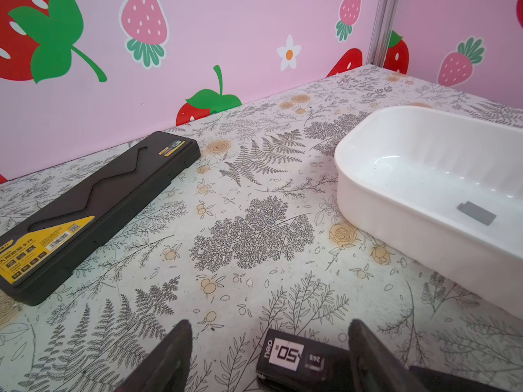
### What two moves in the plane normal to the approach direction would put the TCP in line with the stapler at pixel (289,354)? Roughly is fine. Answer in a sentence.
That's 1 cm right and 5 cm down.

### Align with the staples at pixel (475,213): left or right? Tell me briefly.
Right for the staples at pixel (475,213).

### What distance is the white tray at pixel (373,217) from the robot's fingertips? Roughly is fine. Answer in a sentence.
The gap is 15 cm.

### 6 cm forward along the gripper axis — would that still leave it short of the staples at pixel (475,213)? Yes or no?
Yes.

